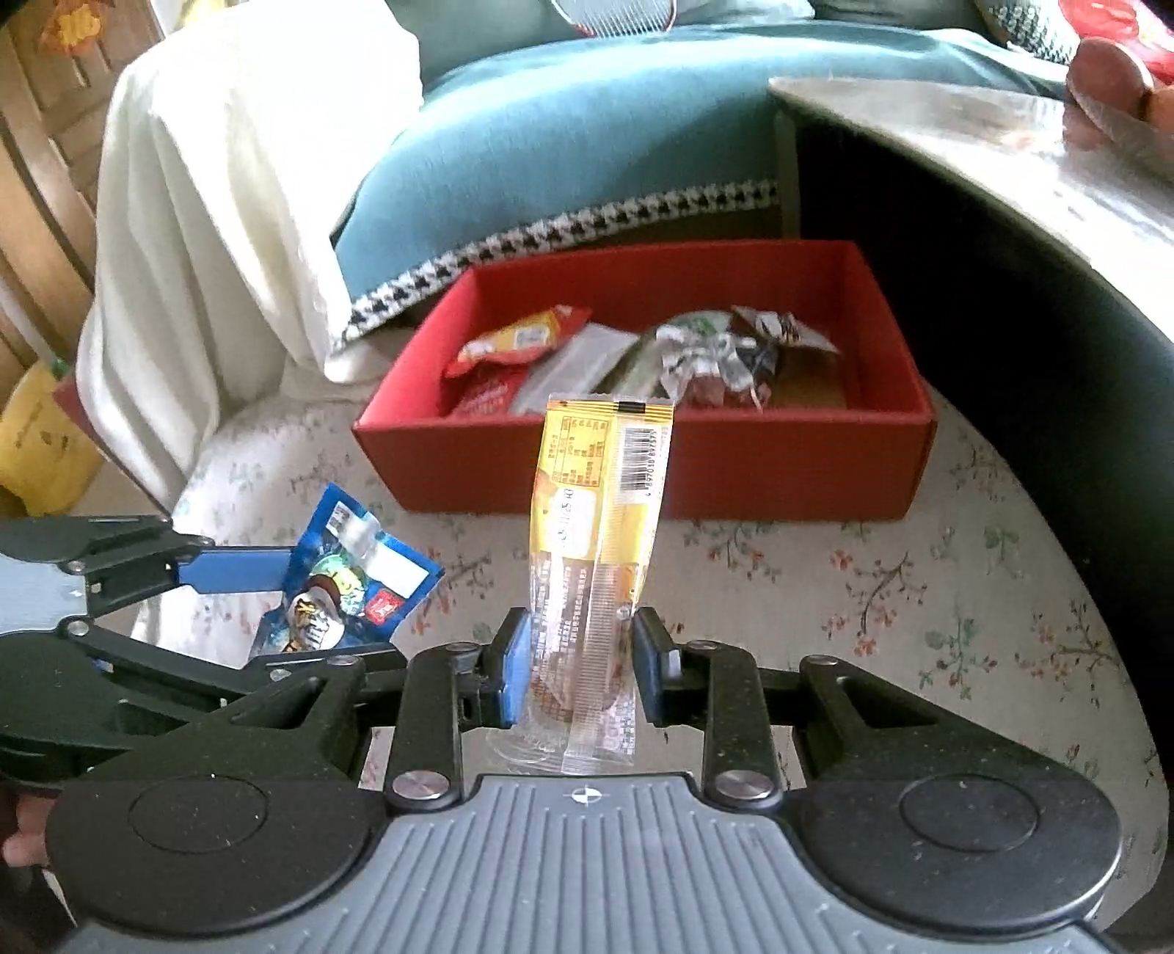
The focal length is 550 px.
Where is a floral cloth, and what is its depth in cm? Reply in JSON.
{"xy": [963, 601], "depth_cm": 21.5}
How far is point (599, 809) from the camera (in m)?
0.055
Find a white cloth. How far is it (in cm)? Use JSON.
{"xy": [246, 130], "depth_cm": 26.4}
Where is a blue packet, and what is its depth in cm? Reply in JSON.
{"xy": [352, 584], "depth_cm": 18.0}
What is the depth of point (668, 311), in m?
0.378
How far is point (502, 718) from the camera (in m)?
0.096
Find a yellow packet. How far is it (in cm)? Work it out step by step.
Position in the image: (605, 452)
Edge pixels: (530, 577), (641, 590)
Span in the image = √((641 - 530)² + (590 - 577)²) = 112 px
Real span ≈ 3.0 cm
Distance = focal length · real span / span in the image = 550 · 3.0 / 112 = 14.7 cm
